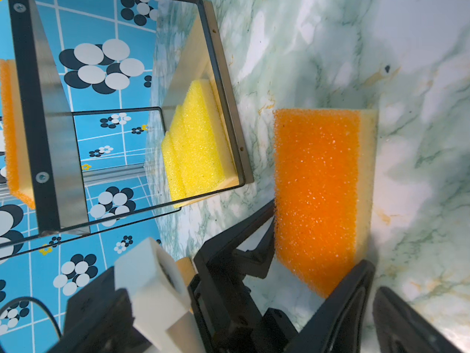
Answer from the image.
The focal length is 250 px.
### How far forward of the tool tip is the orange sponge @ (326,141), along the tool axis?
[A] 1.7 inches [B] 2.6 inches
B

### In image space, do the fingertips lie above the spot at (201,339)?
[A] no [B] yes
B

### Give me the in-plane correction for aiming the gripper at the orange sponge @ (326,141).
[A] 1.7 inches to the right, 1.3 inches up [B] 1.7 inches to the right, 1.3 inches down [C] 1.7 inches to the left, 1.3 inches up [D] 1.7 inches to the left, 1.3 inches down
A

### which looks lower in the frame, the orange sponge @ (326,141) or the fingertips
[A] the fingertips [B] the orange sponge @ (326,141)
A

